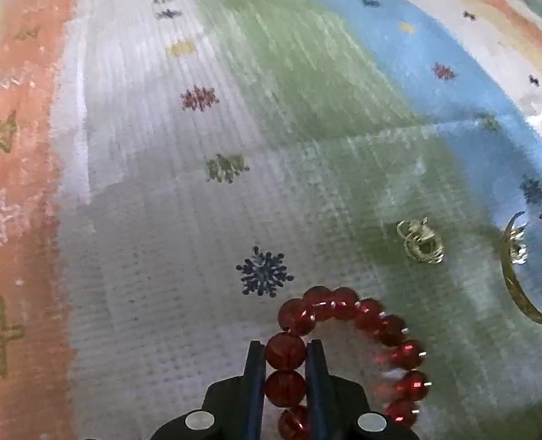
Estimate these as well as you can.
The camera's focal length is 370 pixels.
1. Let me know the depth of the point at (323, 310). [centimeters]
13.0 cm
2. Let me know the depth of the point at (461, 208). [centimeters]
18.6 cm
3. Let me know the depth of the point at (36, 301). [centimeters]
13.6 cm
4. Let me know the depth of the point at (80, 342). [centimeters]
12.9 cm
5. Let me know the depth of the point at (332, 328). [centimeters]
14.4 cm
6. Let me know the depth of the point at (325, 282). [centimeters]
15.5 cm
